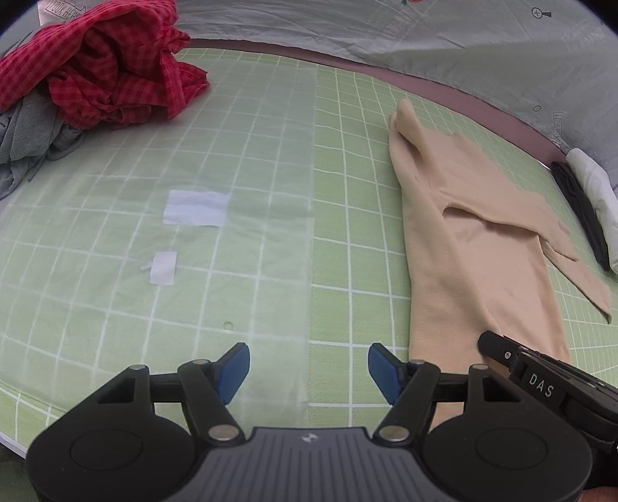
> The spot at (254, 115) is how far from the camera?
Roughly 32.9cm
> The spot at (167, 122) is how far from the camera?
Roughly 29.3cm
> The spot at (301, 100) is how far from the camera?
Roughly 37.2cm
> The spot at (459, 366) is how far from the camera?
Roughly 20.6cm
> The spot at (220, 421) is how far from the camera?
Roughly 6.4cm
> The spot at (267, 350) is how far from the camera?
Roughly 20.2cm
